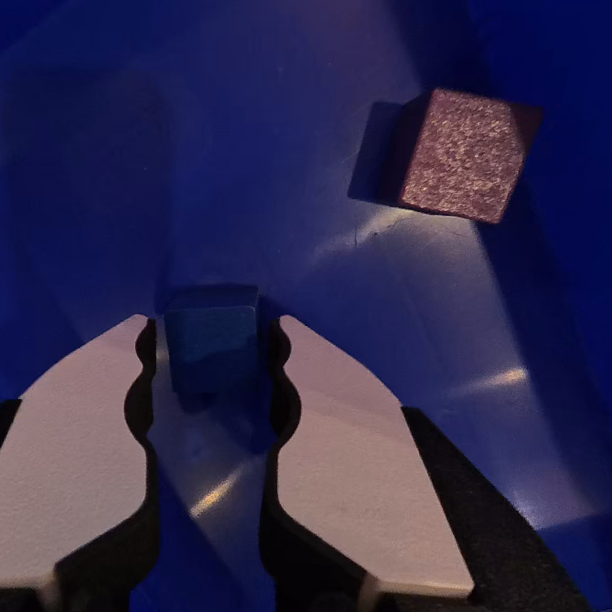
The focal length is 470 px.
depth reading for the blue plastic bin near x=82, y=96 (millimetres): 130
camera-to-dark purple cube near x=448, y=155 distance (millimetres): 118
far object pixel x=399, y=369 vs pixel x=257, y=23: pixel x=399, y=369
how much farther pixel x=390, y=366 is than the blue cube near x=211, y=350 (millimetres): 32
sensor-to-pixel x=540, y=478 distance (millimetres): 170
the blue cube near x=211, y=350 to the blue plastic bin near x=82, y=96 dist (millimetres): 82
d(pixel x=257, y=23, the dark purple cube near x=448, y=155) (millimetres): 62
